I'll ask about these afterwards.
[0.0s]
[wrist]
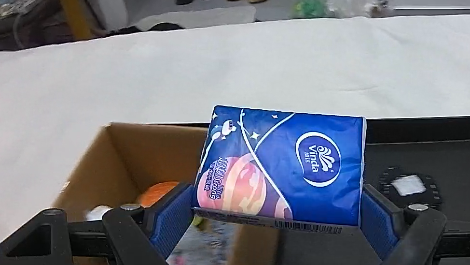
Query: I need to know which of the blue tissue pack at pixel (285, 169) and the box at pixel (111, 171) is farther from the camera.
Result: box
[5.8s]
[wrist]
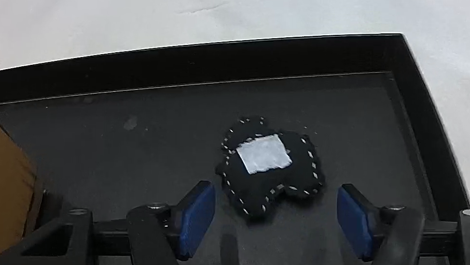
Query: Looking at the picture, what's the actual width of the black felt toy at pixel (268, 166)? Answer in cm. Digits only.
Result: 5.2
